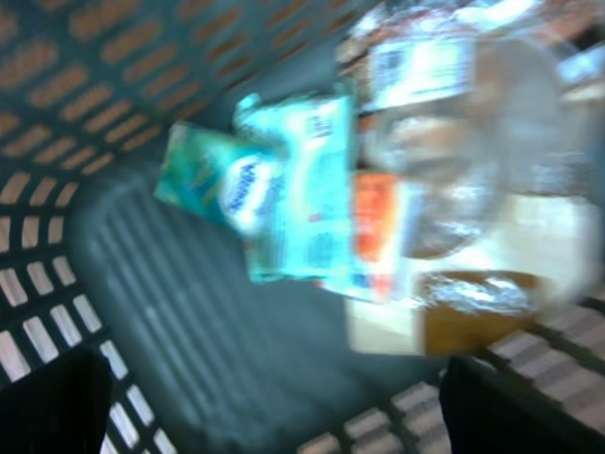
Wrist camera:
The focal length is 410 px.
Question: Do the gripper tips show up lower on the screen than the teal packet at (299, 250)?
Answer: yes

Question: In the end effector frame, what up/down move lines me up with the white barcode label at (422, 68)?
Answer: up 2.0 inches

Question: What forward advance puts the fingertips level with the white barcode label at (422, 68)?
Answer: 7.3 inches

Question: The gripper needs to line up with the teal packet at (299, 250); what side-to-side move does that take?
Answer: right 0.7 inches

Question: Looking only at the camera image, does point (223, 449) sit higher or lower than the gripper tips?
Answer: lower

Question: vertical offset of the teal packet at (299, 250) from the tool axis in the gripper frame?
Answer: down 1.9 inches

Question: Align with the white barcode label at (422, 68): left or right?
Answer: right

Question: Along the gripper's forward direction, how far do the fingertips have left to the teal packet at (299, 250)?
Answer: 5.6 inches

